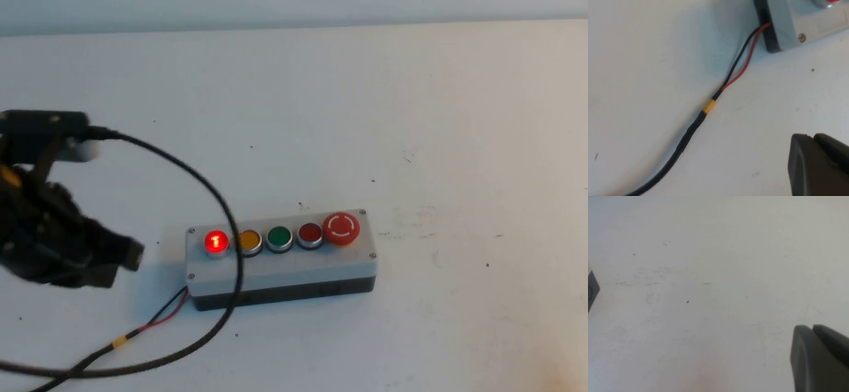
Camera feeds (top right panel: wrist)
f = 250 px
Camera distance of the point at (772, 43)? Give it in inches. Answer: Roughly 9.6 in from the viewpoint.
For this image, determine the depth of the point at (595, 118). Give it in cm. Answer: Its depth is about 25.3 cm.
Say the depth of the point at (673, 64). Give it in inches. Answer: Its depth is about 10.1 in.
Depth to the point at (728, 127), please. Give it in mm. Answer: Looks like 271 mm.
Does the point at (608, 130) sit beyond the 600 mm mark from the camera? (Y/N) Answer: N.
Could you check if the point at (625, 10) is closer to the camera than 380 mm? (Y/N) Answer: Y.
